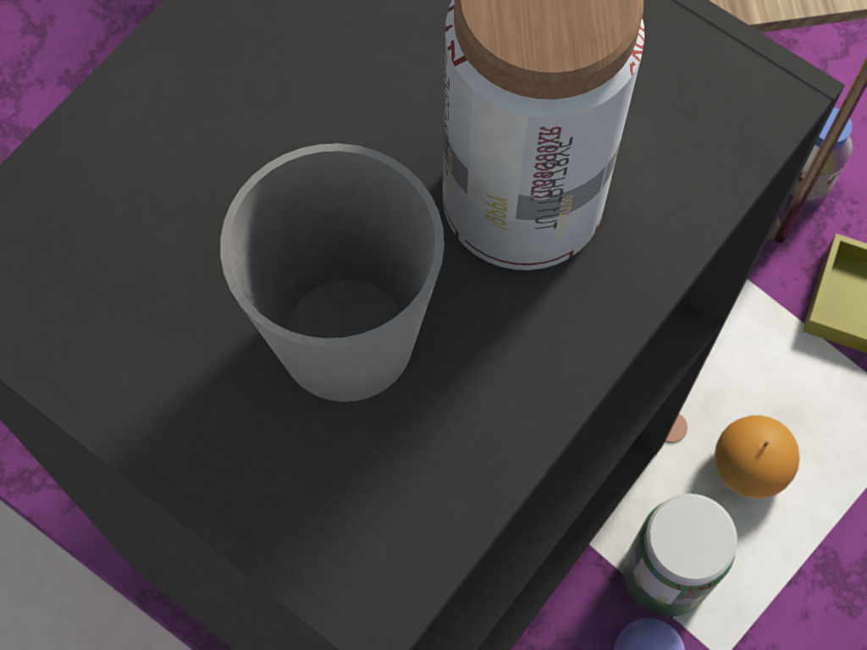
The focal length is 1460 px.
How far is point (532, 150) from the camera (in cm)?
49.3
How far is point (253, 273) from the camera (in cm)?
52.8
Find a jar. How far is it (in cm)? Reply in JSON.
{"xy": [680, 554], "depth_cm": 96.8}
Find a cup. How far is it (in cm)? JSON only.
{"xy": [334, 265], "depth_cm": 57.6}
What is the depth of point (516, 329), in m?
0.582
